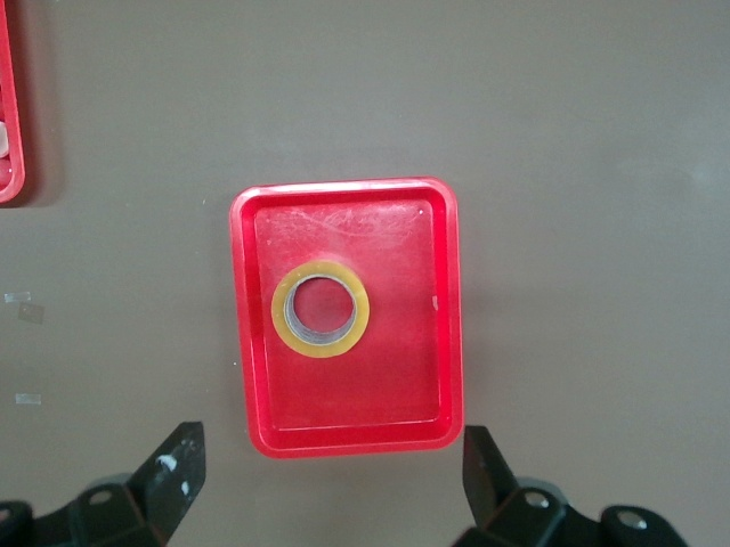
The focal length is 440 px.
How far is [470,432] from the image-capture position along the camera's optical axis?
0.143 m

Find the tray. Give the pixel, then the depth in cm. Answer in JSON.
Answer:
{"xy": [445, 343], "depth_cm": 55.2}

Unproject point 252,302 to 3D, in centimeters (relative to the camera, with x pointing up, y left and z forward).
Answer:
(-3.3, 14.0, 53.6)

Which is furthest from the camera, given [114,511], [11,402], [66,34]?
[11,402]

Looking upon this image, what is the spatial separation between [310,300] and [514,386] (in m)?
0.285

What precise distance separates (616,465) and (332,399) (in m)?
0.390

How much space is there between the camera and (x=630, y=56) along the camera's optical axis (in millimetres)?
526

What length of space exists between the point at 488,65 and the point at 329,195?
0.246 metres

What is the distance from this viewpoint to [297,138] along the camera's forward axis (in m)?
0.528

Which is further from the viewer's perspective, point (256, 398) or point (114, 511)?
point (256, 398)

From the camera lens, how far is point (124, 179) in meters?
0.529

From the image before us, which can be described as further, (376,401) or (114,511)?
(376,401)

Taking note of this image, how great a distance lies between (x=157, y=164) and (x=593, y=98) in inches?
20.97

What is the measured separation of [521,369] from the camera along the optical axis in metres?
0.566

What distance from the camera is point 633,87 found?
20.86 inches

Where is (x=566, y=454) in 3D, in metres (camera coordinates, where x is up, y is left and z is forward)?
(-0.237, -0.263, 0.580)

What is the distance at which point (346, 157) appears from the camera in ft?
1.746

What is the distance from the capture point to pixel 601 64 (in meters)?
0.526
